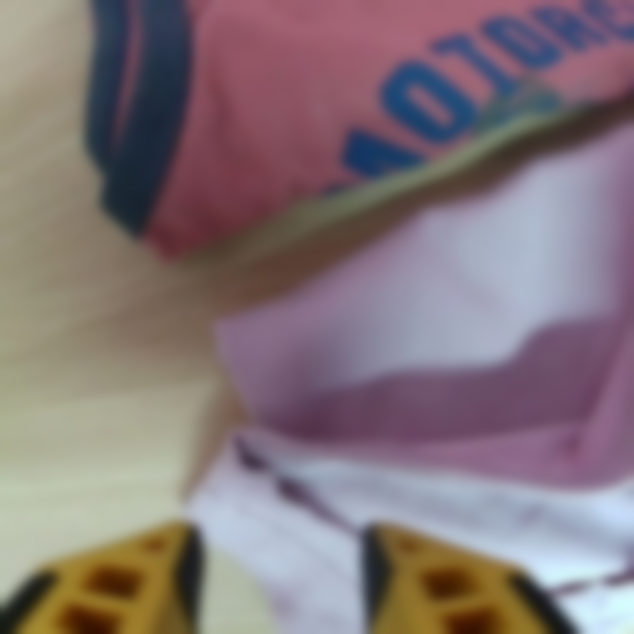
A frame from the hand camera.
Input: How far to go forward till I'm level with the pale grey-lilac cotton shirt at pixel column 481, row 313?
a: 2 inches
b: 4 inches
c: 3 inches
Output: a
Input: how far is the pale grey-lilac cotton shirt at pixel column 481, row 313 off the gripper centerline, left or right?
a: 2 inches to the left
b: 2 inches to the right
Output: b
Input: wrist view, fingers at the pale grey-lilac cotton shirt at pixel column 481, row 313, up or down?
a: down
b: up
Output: b
